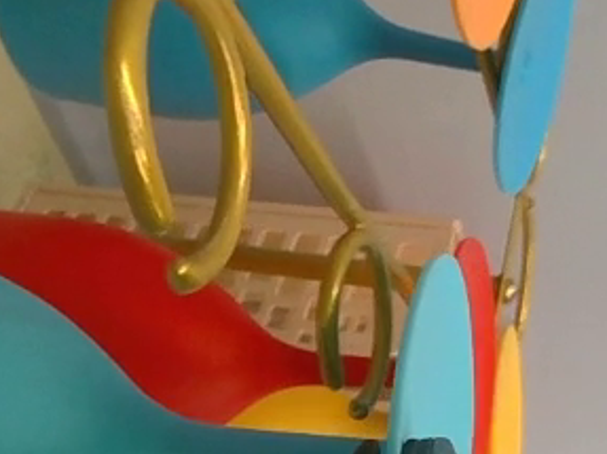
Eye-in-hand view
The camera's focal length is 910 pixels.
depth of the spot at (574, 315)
612 mm
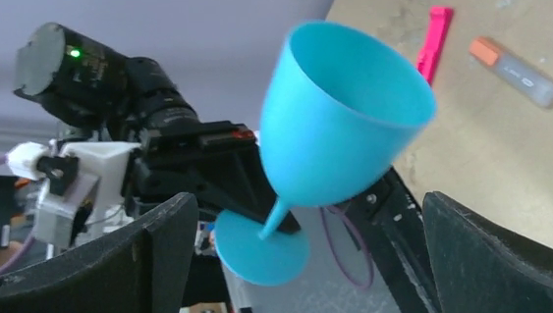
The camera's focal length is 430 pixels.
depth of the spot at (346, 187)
230 mm
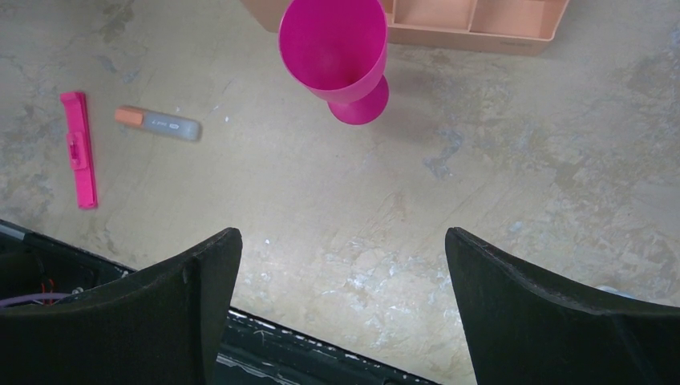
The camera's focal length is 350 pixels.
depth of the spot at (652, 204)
373 mm
